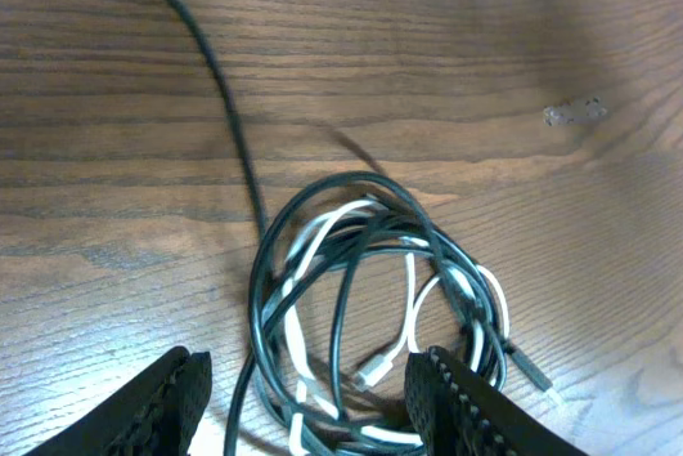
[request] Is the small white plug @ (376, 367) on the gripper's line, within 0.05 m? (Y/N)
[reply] N
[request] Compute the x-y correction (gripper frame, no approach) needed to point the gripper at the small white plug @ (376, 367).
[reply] right: 0.038 m, down: 0.102 m
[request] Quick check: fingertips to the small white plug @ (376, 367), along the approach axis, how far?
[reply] 0.104 m
